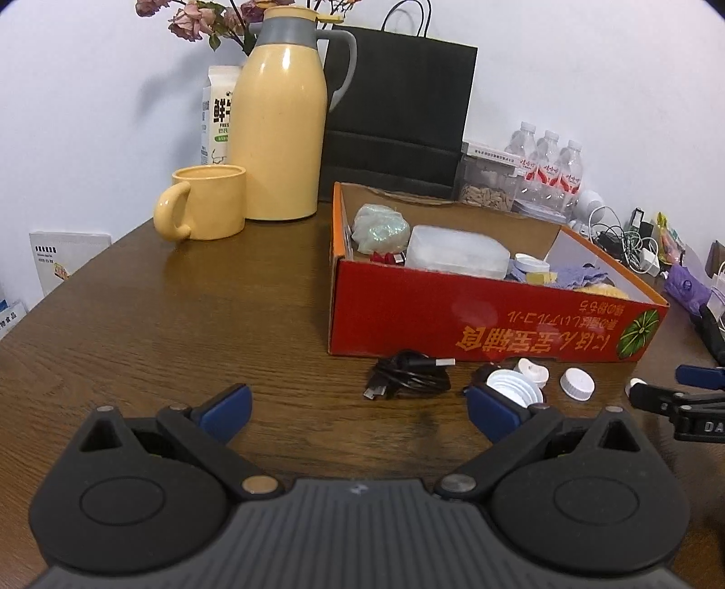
(1) i need the depth for the black paper bag at (394, 118)
Solution: 507 millimetres.
(2) I'd like the distance from the camera to the glossy yellow jug at (279, 132).
Solution: 385 millimetres from the camera.
(3) Depth reading at the matching mug at (204, 202)?
Solution: I'd estimate 342 millimetres.
(4) Please report the distance between the lens and pixel (331, 319).
Solution: That's 210 millimetres.
(5) So how far away from us is pixel (73, 236) in this picture?
Solution: Looks like 700 millimetres.
(6) What's the range from the camera to pixel (492, 186)?
Solution: The depth is 543 millimetres.
(7) distance camera the ribbed white lid at (514, 385)
Solution: It's 197 millimetres away.
(8) Please report how much more distance separates the camera from pixel (235, 256) than from pixel (263, 478).
Solution: Around 279 millimetres deeper.
